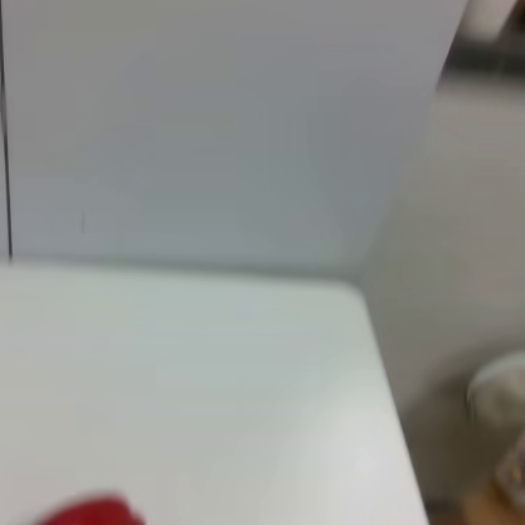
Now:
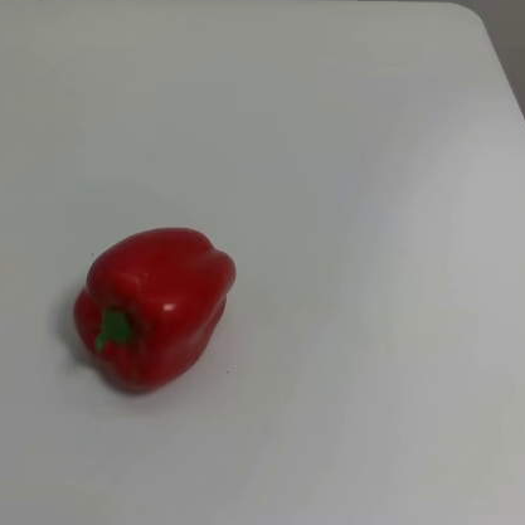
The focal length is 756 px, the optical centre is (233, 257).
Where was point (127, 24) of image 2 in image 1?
[84, 287]
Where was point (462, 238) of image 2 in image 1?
[330, 501]
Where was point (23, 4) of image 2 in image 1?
[0, 264]
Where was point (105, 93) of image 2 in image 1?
[59, 351]
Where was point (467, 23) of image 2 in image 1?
[353, 302]
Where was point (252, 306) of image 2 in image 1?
out of view
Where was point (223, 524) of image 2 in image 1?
out of view
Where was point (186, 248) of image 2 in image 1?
[110, 517]
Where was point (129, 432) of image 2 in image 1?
out of view
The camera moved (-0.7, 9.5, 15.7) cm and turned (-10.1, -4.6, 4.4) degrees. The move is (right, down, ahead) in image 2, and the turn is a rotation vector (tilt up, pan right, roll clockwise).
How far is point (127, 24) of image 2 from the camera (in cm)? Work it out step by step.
Same point in image 1: (84, 287)
Lens distortion: small
With the camera's turn undone = (84, 287) rotated by (10.1, 4.6, -4.4) degrees = (143, 163)
Shift in y = 163 - 24 = 139 px
Pixels from centre = 163 - 257 = -94 px
Depth = (focal length * move down - pixels from centre * move ahead) / shift = (756 * 9.5 - (-94) * 15.7) / 139 = (7182 - (-1475.8)) / 139 = 8657.8 / 139 = 62.3 cm
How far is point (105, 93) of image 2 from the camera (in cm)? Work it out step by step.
Same point in image 1: (59, 351)
Lens distortion: small
With the camera's turn undone = (59, 351) rotated by (10.1, 4.6, -4.4) degrees = (125, 227)
Shift in y = 227 - 93 = 134 px
Pixels from centre = 227 - 257 = -30 px
Depth = (focal length * move down - pixels from centre * move ahead) / shift = (756 * 9.5 - (-30) * 15.7) / 134 = (7182 - (-471)) / 134 = 7653 / 134 = 57.1 cm
